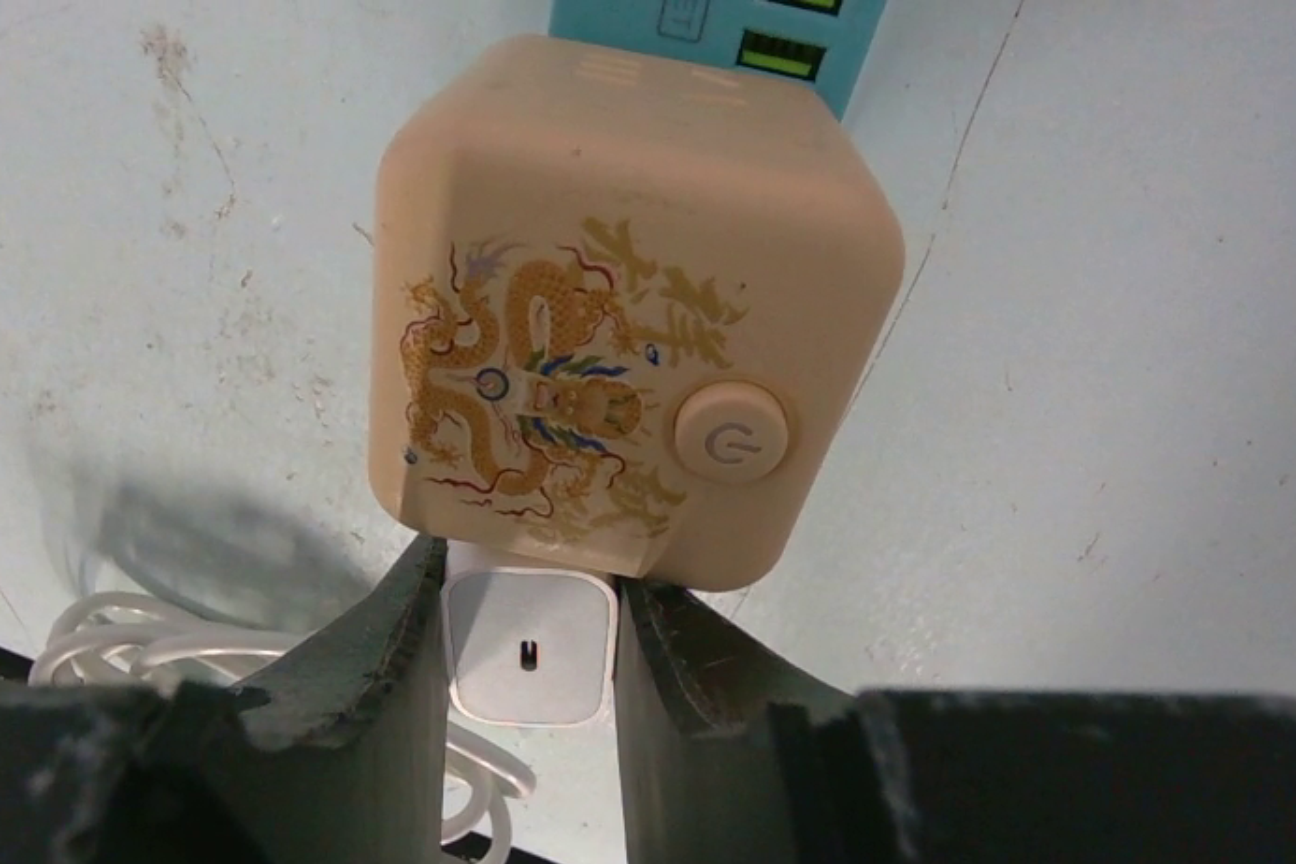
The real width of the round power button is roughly 0.013 m.
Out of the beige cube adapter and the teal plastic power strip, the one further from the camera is the teal plastic power strip.
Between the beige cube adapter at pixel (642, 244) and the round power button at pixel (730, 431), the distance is 0.024 m.
